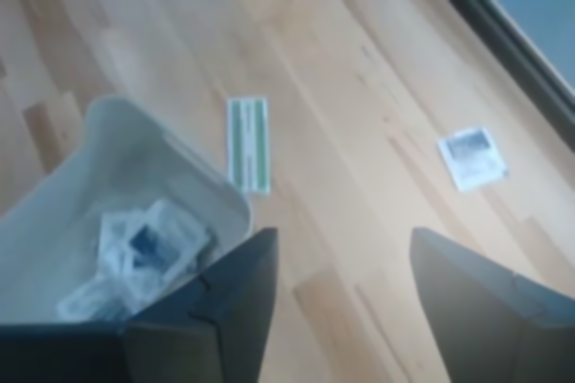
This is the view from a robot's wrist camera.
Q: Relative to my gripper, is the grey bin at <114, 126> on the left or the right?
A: left
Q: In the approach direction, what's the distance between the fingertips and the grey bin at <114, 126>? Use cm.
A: 15.8
